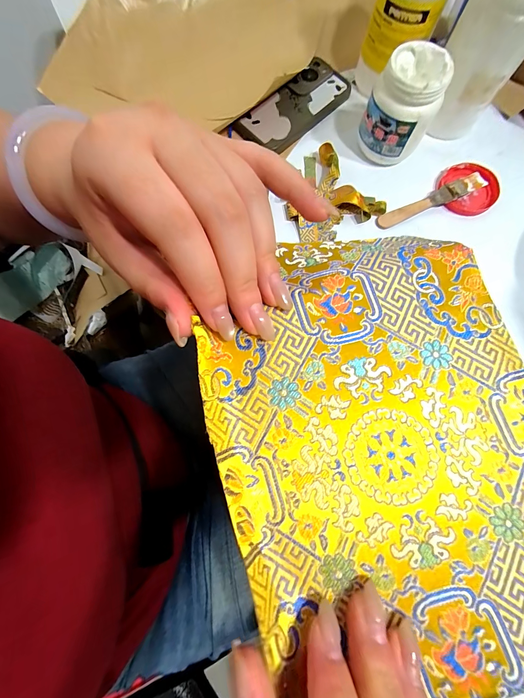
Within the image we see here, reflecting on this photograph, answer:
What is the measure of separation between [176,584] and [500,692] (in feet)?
1.206

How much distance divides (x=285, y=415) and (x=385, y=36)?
472 millimetres

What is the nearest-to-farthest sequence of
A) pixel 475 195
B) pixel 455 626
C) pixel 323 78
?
pixel 455 626 → pixel 475 195 → pixel 323 78

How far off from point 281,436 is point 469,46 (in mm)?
447

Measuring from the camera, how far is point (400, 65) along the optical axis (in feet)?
1.043

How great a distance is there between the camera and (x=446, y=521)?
0.419ft

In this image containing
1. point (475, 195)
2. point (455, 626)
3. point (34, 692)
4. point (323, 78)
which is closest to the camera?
point (455, 626)

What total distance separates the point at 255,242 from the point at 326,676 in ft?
0.538

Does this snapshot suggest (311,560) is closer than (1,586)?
Yes

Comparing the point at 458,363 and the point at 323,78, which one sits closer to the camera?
the point at 458,363

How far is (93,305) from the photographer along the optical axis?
0.676 metres

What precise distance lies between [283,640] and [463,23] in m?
0.526

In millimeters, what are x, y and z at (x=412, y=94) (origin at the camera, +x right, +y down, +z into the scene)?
(156, -264, 302)

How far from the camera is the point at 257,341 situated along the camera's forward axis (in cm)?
14.5

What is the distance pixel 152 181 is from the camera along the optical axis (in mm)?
112

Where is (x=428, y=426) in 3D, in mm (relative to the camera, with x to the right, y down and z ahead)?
(78, 37, 137)

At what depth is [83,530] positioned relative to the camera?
0.650ft

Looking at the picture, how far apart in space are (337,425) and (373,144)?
37.7 centimetres

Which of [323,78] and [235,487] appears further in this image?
[323,78]

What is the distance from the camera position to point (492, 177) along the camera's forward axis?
367mm

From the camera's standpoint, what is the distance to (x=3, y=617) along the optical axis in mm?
149

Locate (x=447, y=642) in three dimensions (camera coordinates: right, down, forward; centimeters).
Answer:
(7.5, 11.8, 11.7)

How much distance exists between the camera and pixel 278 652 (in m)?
0.108
